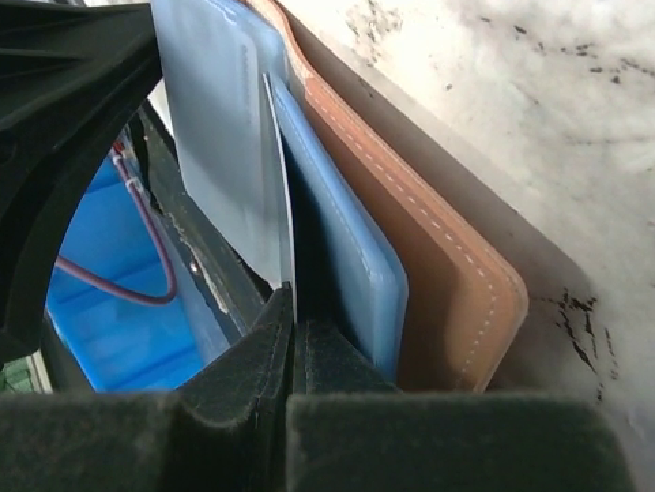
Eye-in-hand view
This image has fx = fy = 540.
please estimate depth for the point at x=224, y=105
In m, please. Tell me briefly.
I'd say 0.147 meters.
Depth of the point at x=174, y=232 from the viewer? In m, please. Tell me briefly.
It's 0.387 meters away.
Need the farther of the point at x=151, y=15 and the point at x=454, y=10 from the camera. Tell me briefly.
The point at x=151, y=15 lies farther out.
What's the range from the camera to the point at x=473, y=23? In m, please. Tell me briefly.
Maybe 0.073 meters.
Range to the point at x=199, y=113? In m, please. Tell me briefly.
The camera is 0.166 meters from the point at x=199, y=113.
Along the viewing direction, how far away is the point at x=443, y=22? In m, please. Tell me briefly.
0.078 meters, roughly.
